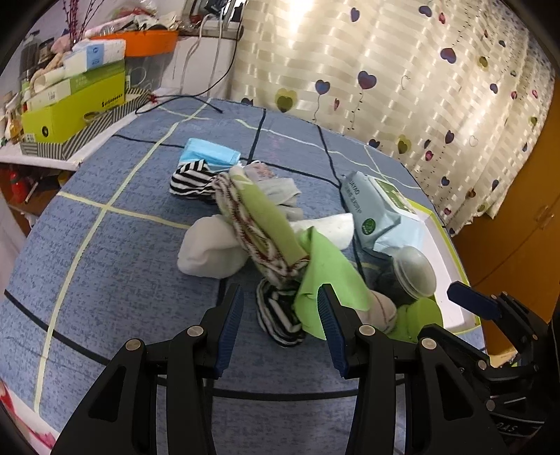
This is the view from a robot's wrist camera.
Depth check: which is nearer the camera, the blue face mask at column 210, row 153 or the black-and-white striped sock at column 278, row 315?
The black-and-white striped sock.

Who's farther from the camera here, the white sock at column 210, row 250 or the point at column 187, row 339?
The white sock at column 210, row 250.

Find the distance between the blue checked table at column 123, row 261 and the camera.
17.0 centimetres.

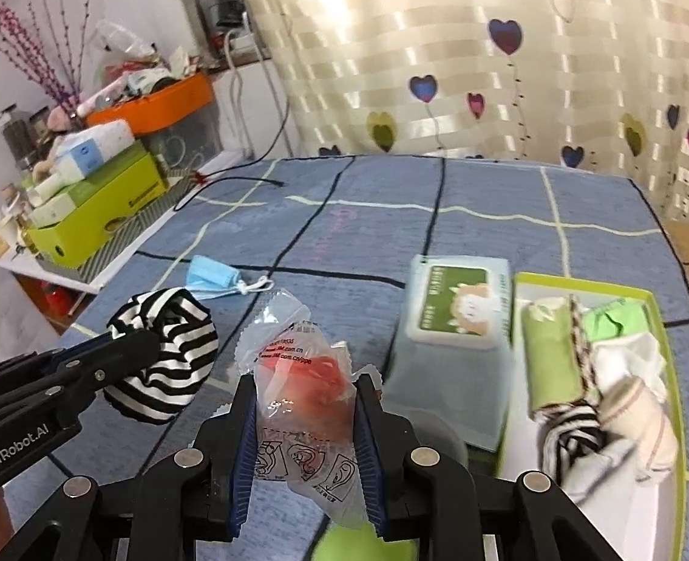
Depth check: which is nearer the camera, the point at column 519, row 47 or the point at column 113, row 342?
The point at column 113, row 342.

Who's farther from the camera here, the point at column 100, row 47 or the point at column 217, row 444?
The point at column 100, row 47.

Find the distance between the point at column 289, row 441 and the camera.
10.8 centimetres.

